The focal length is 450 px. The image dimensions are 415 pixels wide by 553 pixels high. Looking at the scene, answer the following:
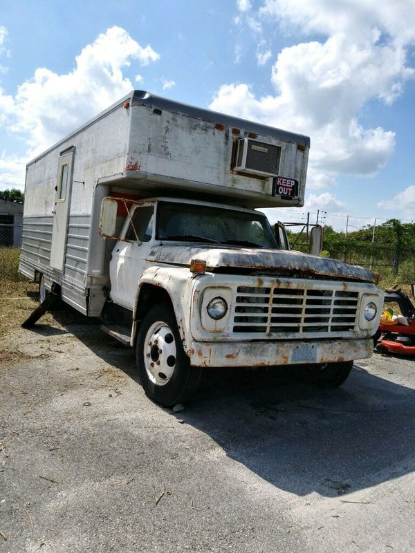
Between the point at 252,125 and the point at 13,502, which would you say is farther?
the point at 252,125

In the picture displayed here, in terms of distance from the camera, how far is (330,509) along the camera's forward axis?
286 cm

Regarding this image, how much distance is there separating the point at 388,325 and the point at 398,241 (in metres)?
12.1

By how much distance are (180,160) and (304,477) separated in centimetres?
369

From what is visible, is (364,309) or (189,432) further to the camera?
(364,309)

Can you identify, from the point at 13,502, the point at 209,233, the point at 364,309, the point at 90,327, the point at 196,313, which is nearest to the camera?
the point at 13,502

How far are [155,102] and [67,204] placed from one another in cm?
284

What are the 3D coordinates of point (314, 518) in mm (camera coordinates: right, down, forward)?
(649, 1473, 2756)

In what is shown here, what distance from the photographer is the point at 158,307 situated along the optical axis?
455 cm

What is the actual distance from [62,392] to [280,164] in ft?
12.7

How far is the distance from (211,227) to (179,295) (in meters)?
1.78

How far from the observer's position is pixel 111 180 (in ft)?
18.5

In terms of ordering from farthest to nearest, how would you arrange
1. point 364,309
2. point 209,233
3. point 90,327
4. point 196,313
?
point 90,327
point 209,233
point 364,309
point 196,313

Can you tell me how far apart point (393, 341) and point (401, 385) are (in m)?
1.47

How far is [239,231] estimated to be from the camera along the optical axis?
5723mm

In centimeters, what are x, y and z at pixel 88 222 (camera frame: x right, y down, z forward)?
(-163, -74, 622)

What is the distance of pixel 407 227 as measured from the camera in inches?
728

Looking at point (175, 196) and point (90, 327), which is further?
point (90, 327)

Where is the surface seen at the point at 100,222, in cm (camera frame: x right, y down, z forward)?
(-124, -62, 528)

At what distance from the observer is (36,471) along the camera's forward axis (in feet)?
10.3

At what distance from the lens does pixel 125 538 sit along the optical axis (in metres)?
2.47

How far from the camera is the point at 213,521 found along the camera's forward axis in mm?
2664

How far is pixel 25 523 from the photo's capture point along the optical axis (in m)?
2.57
